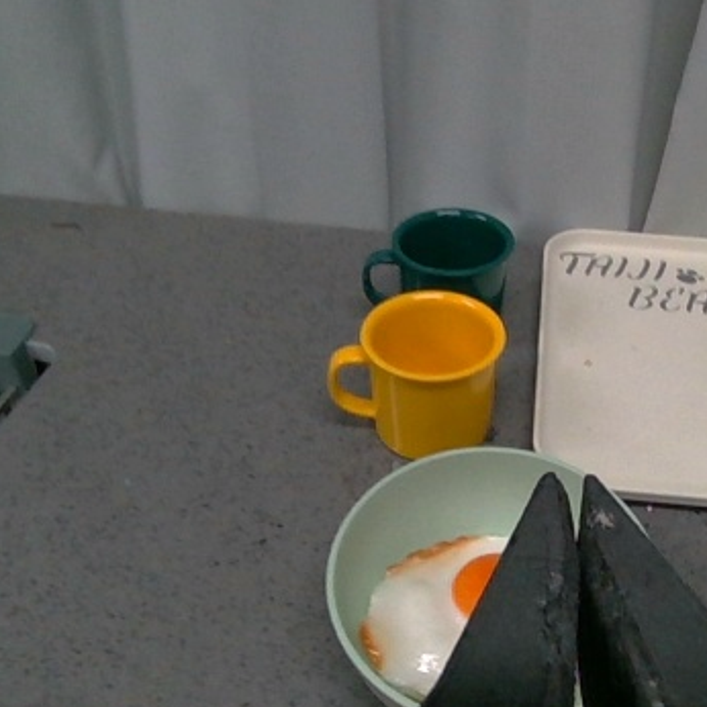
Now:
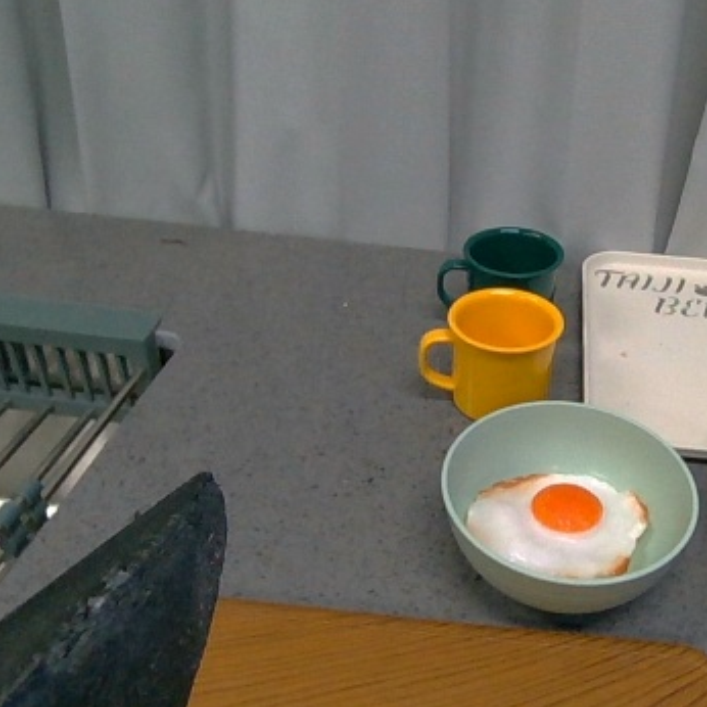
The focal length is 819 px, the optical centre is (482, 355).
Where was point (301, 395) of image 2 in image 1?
[191, 424]
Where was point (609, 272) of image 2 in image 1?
[577, 255]
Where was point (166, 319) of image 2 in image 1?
[42, 326]
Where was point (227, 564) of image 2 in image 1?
[63, 671]
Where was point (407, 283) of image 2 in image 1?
[336, 272]
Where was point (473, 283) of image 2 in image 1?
[404, 280]
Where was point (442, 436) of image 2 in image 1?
[357, 477]
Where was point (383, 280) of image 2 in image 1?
[308, 270]
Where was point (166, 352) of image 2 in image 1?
[41, 366]
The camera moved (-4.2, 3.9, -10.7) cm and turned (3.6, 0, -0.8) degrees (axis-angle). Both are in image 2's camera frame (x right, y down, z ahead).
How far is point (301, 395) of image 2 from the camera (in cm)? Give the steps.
In image 1: (191, 424)
Lens distortion: small
Corrected for the turn = (191, 424) rotated by (-3.6, 0, 0.8) degrees = (188, 472)
Shift in x = 188 − 301 = -113 px
Pixels from centre = 188 − 482 = -294 px
Depth = (focal length × move right − pixels from centre × move ahead) / shift = (819 × (-4.2) − (-294) × (-10.7)) / (-113) = (-3439.8 − 3145.8) / (-113) = -6585.6 / (-113) = 58.3 cm
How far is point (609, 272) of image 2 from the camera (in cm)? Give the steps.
In image 1: (577, 255)
Lens distortion: small
Corrected for the turn = (577, 255) rotated by (-3.6, 0, 0.8) degrees = (577, 308)
Shift in y = 308 − 272 = 36 px
Pixels from centre = 308 − 355 = -47 px
Depth = (focal length × move down − pixels from centre × move ahead) / shift = (819 × 3.9 − (-47) × (-10.7)) / 36 = (3194.1 − 502.9) / 36 = 2691.2 / 36 = 74.8 cm
